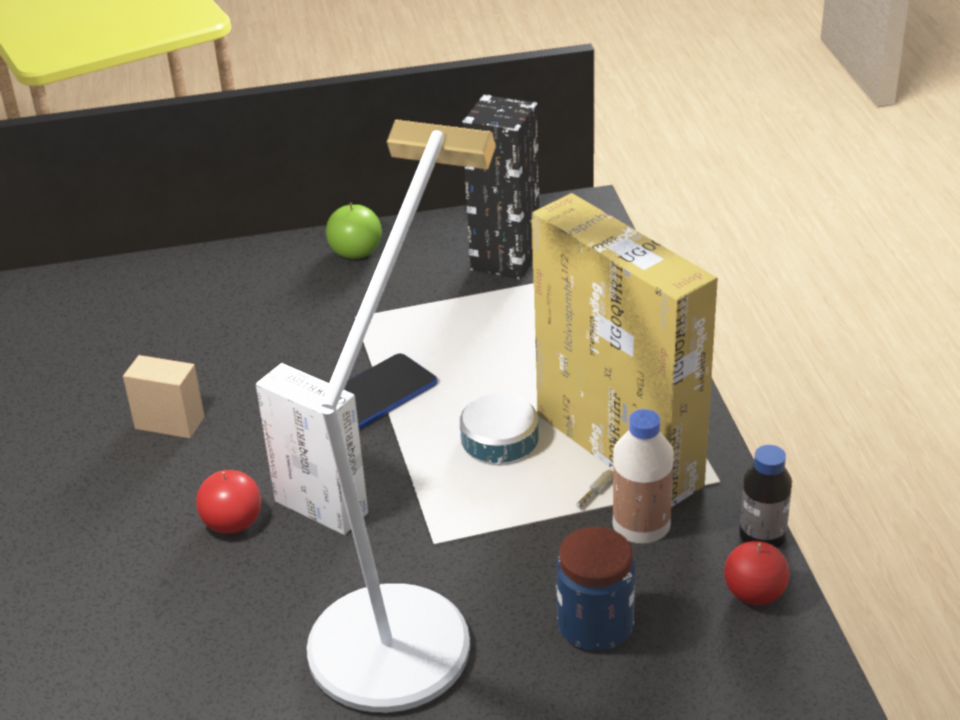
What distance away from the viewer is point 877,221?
3324 millimetres

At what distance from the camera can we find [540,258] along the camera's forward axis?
1603 millimetres

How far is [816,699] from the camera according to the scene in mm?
1415

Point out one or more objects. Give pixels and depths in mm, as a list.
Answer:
- plug (596, 487): 1630 mm
- bottle (766, 498): 1522 mm

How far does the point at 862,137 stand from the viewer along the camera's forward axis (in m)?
3.601

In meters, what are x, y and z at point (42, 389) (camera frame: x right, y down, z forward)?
(-0.506, 0.034, 1.818)

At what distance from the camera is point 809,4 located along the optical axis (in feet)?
13.628

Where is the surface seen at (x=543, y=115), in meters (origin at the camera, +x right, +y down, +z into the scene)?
(0.089, -0.342, 2.196)

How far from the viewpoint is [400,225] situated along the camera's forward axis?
1.314 metres

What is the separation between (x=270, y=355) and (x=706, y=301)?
592 millimetres

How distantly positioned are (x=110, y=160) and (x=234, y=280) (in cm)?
28.2

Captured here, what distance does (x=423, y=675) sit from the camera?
1.432m

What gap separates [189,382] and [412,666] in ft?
1.486

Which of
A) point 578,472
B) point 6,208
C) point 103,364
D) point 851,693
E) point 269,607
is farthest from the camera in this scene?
point 6,208

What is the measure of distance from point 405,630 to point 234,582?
19.6cm

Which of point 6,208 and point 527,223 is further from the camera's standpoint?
point 6,208

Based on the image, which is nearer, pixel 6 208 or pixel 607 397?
pixel 607 397

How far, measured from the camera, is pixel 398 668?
1.440m
